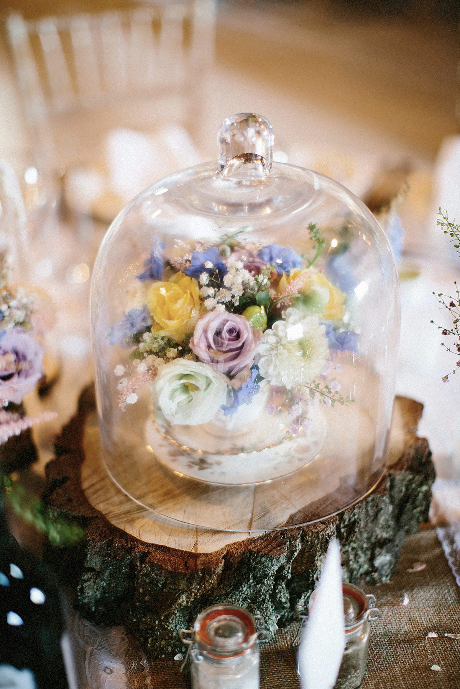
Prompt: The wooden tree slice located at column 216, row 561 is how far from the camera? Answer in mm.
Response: Close to 706 mm.

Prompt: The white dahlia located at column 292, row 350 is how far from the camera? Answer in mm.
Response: About 703 mm.

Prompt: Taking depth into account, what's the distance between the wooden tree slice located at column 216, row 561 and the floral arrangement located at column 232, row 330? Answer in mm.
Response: About 183 mm.

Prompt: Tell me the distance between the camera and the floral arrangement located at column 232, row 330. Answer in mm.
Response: The depth is 687 mm.

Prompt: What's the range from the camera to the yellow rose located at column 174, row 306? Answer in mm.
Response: Roughly 695 mm from the viewpoint.

